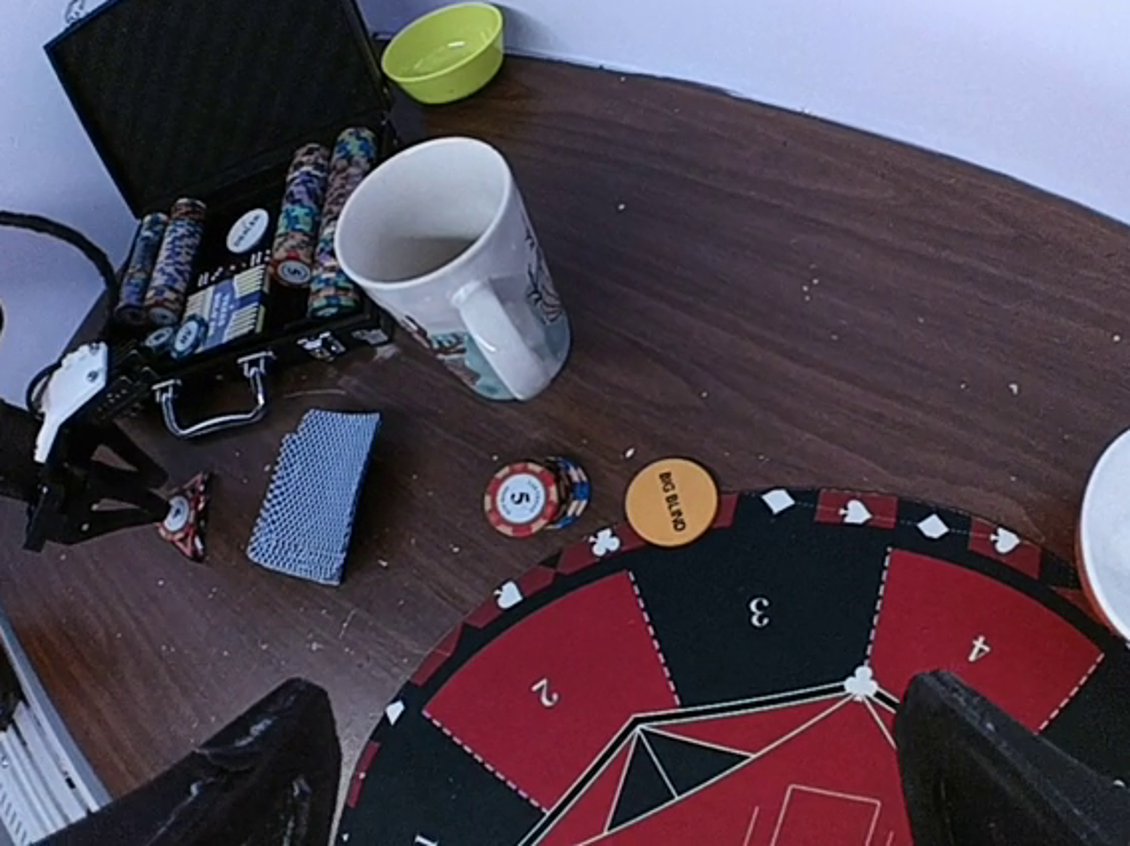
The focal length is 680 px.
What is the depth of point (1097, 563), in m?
0.242
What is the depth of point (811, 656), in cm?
29.7
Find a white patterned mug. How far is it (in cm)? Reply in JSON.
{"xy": [435, 239], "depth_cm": 35.6}
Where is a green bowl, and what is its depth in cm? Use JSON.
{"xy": [427, 46], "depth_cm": 56.2}
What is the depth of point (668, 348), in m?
0.398
